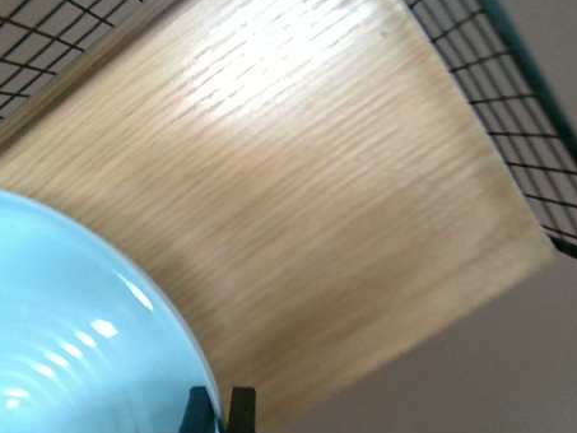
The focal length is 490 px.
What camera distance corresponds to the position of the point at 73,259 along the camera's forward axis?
0.533 ft

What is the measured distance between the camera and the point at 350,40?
167mm

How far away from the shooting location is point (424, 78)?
170 millimetres

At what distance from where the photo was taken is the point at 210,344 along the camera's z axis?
0.186 m

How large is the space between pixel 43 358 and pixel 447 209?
15.4 cm

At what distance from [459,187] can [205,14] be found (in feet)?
0.344

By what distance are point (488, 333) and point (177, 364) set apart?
0.856 ft

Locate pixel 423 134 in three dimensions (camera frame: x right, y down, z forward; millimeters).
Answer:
(46, -28, 173)

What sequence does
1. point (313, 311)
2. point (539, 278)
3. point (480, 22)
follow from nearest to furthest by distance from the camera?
point (313, 311) → point (480, 22) → point (539, 278)

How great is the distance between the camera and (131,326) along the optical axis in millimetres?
165

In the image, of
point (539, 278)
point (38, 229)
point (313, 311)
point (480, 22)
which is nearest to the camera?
point (38, 229)

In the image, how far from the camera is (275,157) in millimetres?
174

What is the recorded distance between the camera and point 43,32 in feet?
1.033

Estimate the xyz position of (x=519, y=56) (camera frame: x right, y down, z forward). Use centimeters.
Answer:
(7.2, -5.0, 16.1)

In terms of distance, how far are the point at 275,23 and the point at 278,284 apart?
9.1 centimetres

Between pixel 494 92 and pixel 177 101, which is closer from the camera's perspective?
pixel 177 101

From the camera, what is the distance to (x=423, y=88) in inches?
6.72

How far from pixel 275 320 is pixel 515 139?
0.225 metres

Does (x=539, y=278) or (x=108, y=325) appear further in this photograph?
(x=539, y=278)

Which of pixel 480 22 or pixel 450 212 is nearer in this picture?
pixel 450 212

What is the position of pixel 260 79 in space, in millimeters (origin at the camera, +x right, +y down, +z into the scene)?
(-10, -46, 169)

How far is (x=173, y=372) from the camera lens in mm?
164
